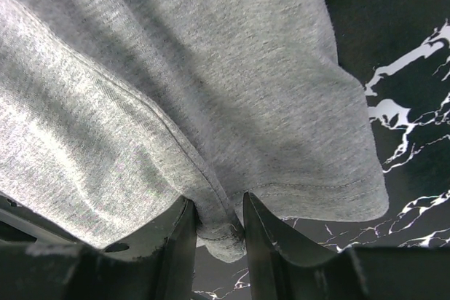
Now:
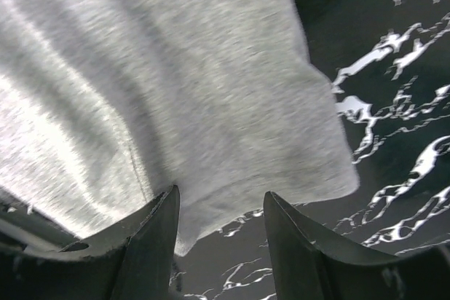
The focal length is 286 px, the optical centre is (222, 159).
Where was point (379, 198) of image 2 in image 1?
[410, 209]
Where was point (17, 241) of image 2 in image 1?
[27, 235]
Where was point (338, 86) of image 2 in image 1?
[372, 88]
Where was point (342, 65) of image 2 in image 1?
[380, 64]
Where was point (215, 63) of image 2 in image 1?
[224, 61]
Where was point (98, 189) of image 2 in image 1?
[99, 196]
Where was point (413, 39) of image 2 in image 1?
out of view
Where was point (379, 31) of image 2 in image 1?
[431, 22]
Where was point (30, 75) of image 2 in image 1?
[16, 77]
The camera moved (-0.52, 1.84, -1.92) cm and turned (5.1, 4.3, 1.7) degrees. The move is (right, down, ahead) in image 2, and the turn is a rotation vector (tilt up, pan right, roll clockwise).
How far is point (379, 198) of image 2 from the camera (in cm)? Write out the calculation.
Same point in image 1: (410, 209)
Lens distortion: small
With the camera's turn undone = (410, 209) rotated by (-5.1, -4.3, -1.7) degrees = (385, 228)
Parallax in y = 228 - 198 = 30 px
Pixels from centre = 228 - 159 = 69 px
Depth = (focal length · move down - pixels from centre · move ahead) / parallax = (286 · 1.84 - 69 · (-1.92)) / 30 = (526.24 - (-132.48)) / 30 = 658.72 / 30 = 22.0 cm
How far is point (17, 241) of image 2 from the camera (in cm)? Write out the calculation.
Same point in image 1: (27, 235)
Lens distortion: small
With the camera's turn undone = (27, 235) rotated by (-5.1, -4.3, -1.7) degrees = (-10, 275)
Parallax in y = 275 - 241 = 34 px
Pixels from centre = 275 - 159 = 116 px
Depth = (focal length · move down - pixels from centre · move ahead) / parallax = (286 · 1.84 - 116 · (-1.92)) / 34 = (526.24 - (-222.72)) / 34 = 748.96 / 34 = 22.0 cm
